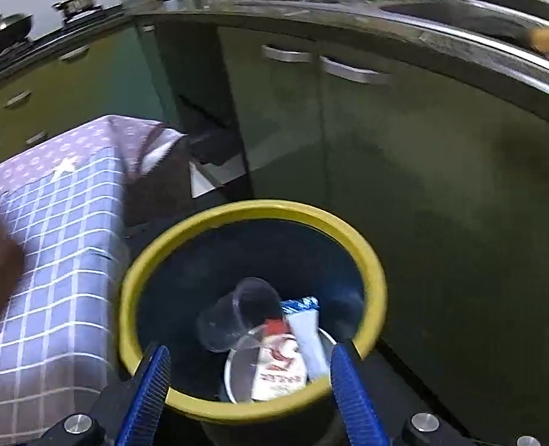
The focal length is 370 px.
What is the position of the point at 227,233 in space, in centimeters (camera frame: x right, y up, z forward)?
(-5.2, -1.1, 40.7)

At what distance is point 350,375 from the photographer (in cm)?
9.8

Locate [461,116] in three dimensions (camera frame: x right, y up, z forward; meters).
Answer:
(0.235, 0.136, 0.413)

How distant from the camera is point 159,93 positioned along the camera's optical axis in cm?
169.0

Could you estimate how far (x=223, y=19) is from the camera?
2.637 feet

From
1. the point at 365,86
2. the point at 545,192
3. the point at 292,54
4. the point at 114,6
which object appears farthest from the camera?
the point at 114,6

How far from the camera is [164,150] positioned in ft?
1.803

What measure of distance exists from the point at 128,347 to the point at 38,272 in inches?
4.69

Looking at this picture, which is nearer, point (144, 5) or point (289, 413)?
point (289, 413)

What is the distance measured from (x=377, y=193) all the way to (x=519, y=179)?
29.8 centimetres

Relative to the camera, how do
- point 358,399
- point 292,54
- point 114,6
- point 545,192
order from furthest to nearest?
point 114,6 > point 292,54 > point 545,192 > point 358,399

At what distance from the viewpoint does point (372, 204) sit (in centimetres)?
68.1

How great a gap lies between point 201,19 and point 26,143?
1.136m

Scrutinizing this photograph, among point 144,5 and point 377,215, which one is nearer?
point 377,215

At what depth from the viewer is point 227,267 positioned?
423 mm

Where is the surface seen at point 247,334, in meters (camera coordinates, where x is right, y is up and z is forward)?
(-0.032, -0.134, 0.434)

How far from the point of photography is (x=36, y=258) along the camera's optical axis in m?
0.315

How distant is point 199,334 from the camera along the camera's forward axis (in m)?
0.415

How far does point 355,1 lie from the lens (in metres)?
0.865

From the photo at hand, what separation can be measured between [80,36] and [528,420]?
78.30 inches

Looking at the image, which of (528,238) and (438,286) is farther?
(438,286)

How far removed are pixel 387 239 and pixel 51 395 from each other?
0.613 m

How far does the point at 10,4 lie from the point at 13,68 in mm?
645
